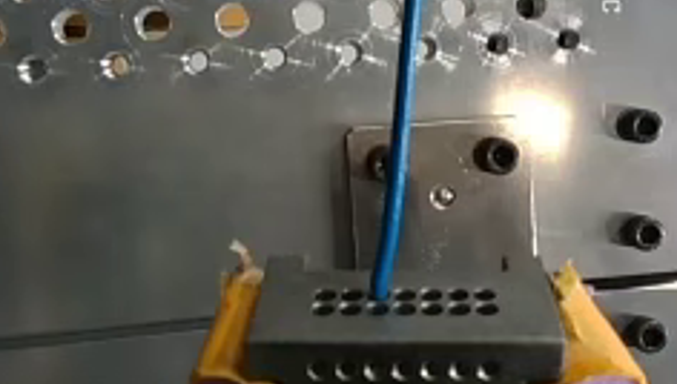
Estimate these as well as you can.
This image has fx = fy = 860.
Looking through the camera, the spot at pixel (x=649, y=90) is about 23.7 centimeters away.
For the black connector seen at (x=411, y=322) versus the plate seen at (x=136, y=216), the deeper object is the plate.
Along the camera's viewing axis, the spot at pixel (x=566, y=41) is 23.3 centimeters out.
From the lens, the spot at pixel (x=580, y=302) is about 12.2 centimeters away.
The real-world distance between the plate seen at (x=136, y=216) and the black connector seen at (x=411, y=322) is approximately 13.3 centimeters.
The spot at pixel (x=24, y=376) appears at a camera distance of 23.3 centimeters.
Seen from the camera, the spot at pixel (x=76, y=227) lies at a depth of 22.9 centimeters.
The straight-line distance between the spot at pixel (x=219, y=24) and the spot at pixel (x=566, y=41) is 9.4 centimeters.
